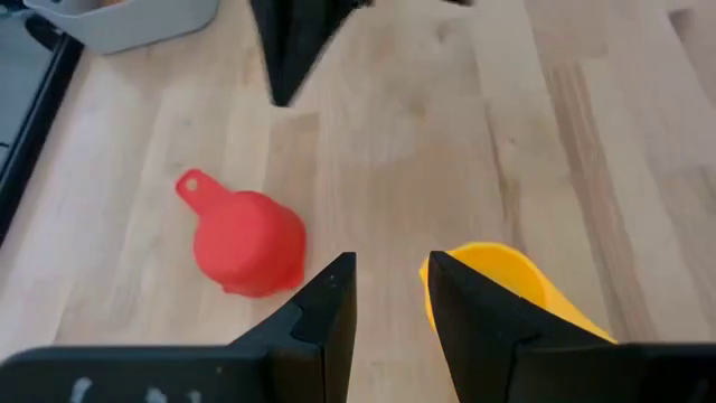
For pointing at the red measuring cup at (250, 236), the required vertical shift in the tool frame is down.
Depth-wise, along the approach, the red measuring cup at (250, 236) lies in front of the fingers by 12.3 centimeters.
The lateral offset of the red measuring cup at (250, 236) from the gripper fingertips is 8.5 centimeters to the left.
